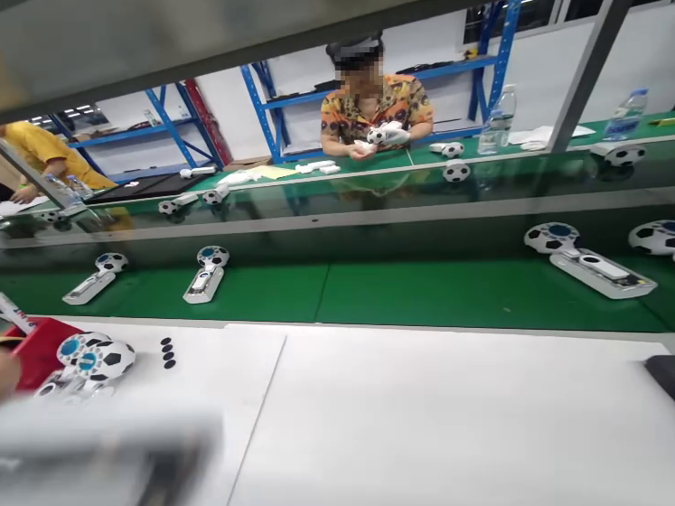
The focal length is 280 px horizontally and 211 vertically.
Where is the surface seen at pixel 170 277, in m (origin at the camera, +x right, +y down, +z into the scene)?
(-0.417, 0.081, 0.661)

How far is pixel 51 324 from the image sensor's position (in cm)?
37.2

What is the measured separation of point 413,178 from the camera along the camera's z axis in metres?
1.37

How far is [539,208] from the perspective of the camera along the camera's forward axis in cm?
101.5

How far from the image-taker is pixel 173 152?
3559 millimetres

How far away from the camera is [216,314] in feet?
1.67

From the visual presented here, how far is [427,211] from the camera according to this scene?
122.4cm

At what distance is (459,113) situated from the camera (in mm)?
3164

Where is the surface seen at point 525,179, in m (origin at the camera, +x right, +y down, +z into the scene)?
(0.649, -0.340, 1.101)

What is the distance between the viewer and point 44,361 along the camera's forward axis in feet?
1.15

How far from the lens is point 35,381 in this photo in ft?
1.10
